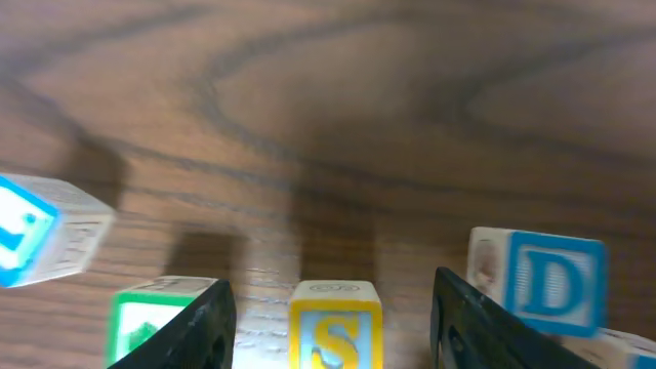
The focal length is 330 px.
From the fingertips, the distance to the green block at 147,303 comes to 6 cm.
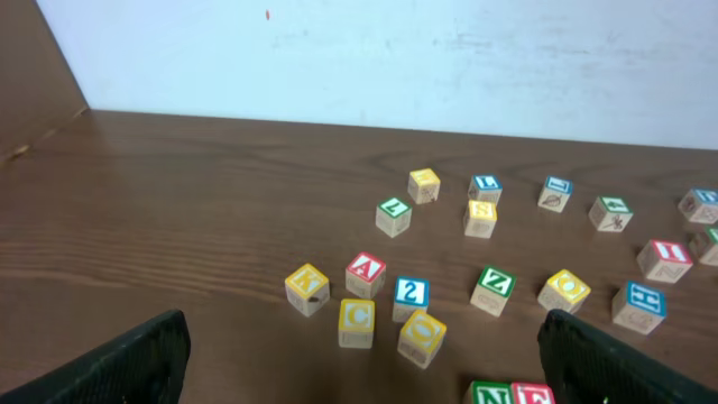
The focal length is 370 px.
From the fingertips, the distance to the green block at 497,279 comes to 28 cm.
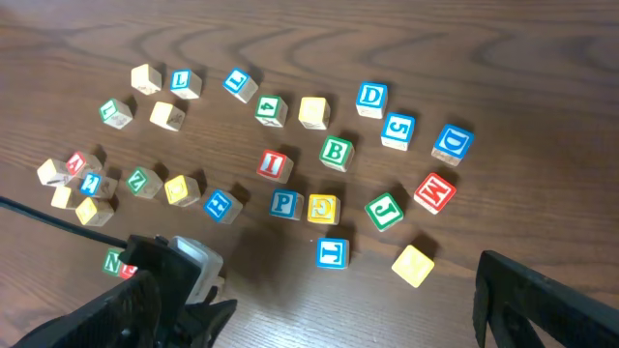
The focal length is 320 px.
From the fingertips, the distance to the green block at 383,211 comes to 25 cm.
